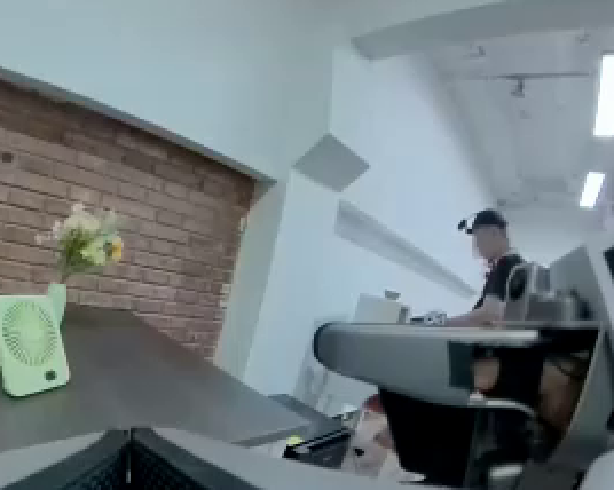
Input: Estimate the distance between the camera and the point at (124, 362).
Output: 25.9 in.
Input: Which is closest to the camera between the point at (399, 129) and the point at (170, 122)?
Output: The point at (170, 122).
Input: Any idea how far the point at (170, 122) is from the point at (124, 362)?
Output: 32.1 in.
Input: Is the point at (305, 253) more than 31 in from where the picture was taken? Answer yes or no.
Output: Yes.
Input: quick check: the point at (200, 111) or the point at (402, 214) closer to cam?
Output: The point at (200, 111).
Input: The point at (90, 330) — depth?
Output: 30.8 in.
